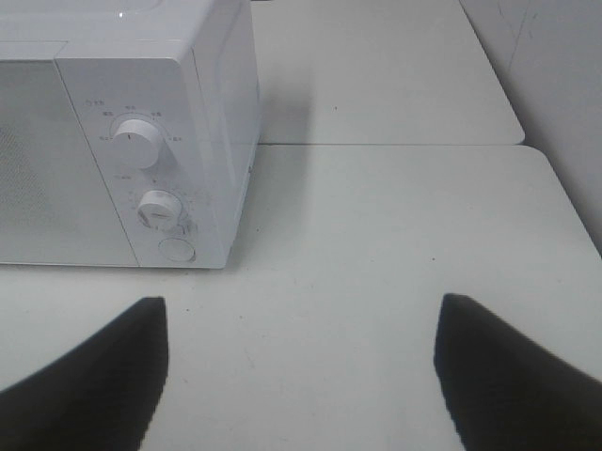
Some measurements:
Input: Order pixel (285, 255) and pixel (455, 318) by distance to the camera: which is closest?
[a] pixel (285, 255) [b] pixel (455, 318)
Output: b
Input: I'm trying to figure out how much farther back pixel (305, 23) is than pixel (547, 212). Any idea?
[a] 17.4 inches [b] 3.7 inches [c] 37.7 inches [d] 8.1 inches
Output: a
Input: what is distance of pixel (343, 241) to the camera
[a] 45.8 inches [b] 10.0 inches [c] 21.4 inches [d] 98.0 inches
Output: c
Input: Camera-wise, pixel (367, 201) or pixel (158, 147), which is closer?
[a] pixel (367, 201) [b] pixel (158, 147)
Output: b
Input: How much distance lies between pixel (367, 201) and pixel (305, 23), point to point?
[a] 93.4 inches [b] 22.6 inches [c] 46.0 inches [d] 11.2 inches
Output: b
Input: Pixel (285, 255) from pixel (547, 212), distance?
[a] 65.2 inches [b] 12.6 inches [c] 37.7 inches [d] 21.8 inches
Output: b
